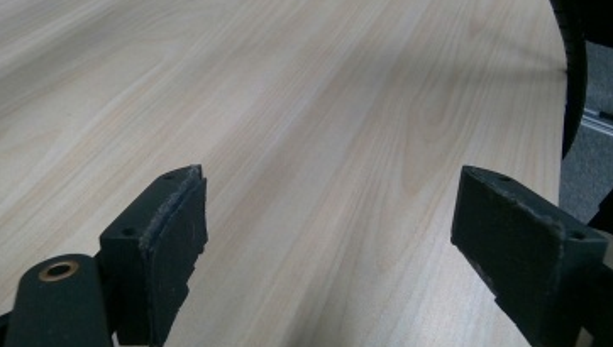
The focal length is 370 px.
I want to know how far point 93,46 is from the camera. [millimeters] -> 218 mm
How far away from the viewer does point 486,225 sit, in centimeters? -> 9.0 cm
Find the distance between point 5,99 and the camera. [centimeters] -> 18.8 cm
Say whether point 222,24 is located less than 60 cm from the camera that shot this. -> Yes
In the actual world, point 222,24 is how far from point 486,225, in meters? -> 0.214 m
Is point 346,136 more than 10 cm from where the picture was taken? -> Yes
